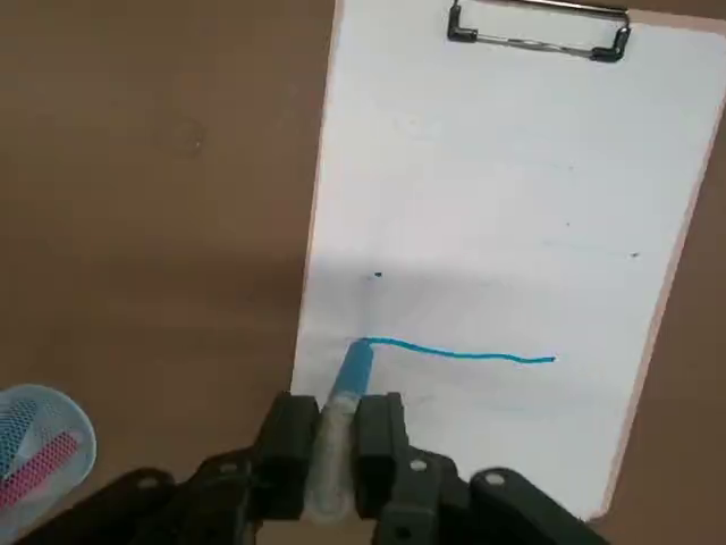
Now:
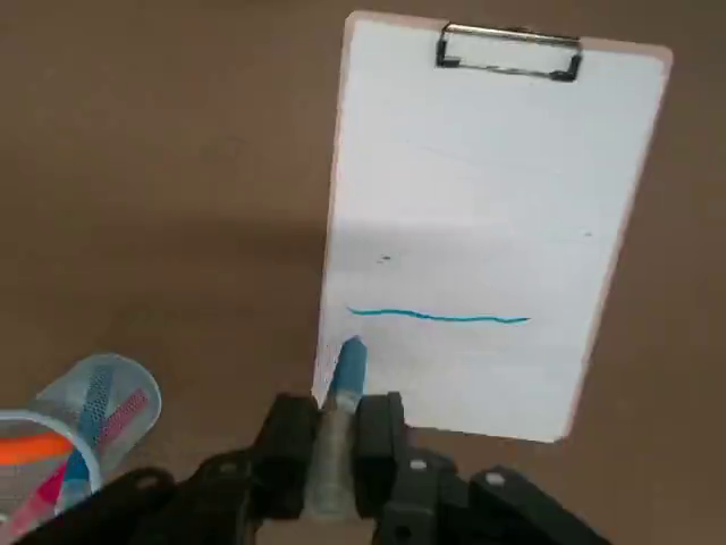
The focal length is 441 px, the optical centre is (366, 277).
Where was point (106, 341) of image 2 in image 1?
[33, 367]
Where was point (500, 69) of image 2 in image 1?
[527, 44]
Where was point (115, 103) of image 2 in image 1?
[54, 76]
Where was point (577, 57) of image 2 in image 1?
[625, 31]
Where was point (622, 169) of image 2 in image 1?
[678, 174]
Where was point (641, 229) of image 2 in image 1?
[702, 250]
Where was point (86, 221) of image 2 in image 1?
[15, 220]
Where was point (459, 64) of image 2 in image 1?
[476, 37]
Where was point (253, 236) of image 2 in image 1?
[216, 244]
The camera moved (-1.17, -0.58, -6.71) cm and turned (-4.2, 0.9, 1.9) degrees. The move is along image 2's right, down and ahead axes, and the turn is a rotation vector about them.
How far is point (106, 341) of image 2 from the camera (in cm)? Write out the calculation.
Same point in image 1: (33, 367)
Lens distortion: small
Corrected for the turn = (33, 367) rotated by (4.2, -0.9, -1.9) degrees = (29, 346)
Parallax in x = 29 − 106 = -77 px
Pixels from centre = 29 − 366 = -337 px
Depth = (focal length × move right − pixels from centre × move ahead) / parallax = (441 × (-1.17) − (-337) × (-6.71)) / (-77) = (-515.97 − 2261.27) / (-77) = -2777.24 / (-77) = 36.1 cm
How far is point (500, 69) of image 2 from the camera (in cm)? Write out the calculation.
Same point in image 1: (527, 44)
Lens distortion: small
Corrected for the turn = (527, 44) rotated by (4.2, -0.9, -1.9) degrees = (517, -3)
Parallax in y = -3 − 69 = -72 px
Pixels from centre = -3 − 277 = -280 px
Depth = (focal length × move down − pixels from centre × move ahead) / parallax = (441 × (-0.58) − (-280) × (-6.71)) / (-72) = (-255.78 − 1878.8) / (-72) = -2134.58 / (-72) = 29.6 cm
